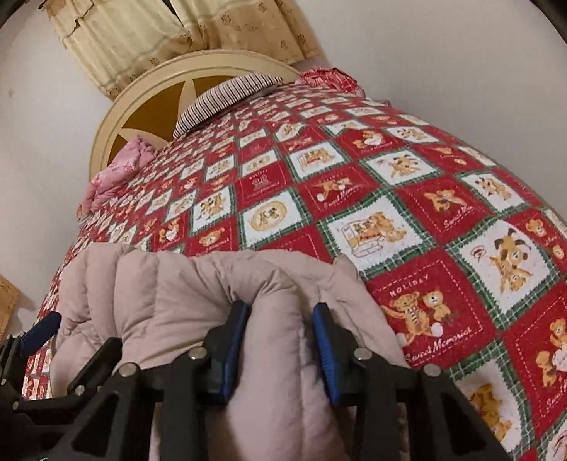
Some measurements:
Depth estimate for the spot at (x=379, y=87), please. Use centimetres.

133.3 centimetres.

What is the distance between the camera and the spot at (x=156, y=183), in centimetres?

71.9 centimetres.

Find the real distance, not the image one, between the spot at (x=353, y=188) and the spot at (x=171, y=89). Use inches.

61.1 inches.

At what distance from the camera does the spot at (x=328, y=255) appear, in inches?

8.9 inches.

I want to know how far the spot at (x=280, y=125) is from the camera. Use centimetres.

59.5 centimetres.

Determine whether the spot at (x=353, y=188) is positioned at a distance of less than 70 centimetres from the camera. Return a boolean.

True

